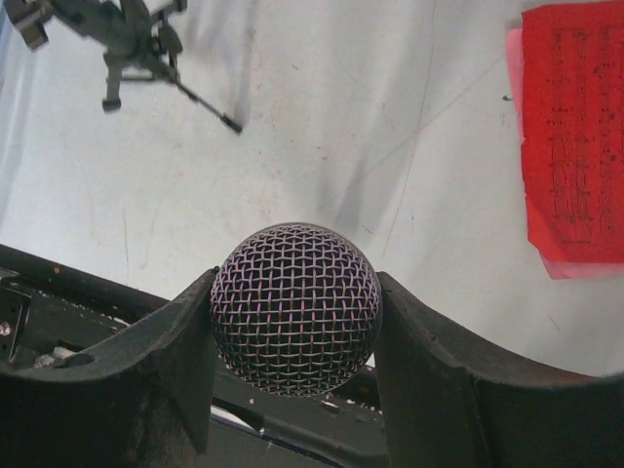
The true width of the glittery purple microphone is 4.9 cm.
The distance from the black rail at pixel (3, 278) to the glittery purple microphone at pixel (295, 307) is 46.4 cm.
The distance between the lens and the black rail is 44.7 cm.
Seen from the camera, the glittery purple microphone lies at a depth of 11.2 cm.
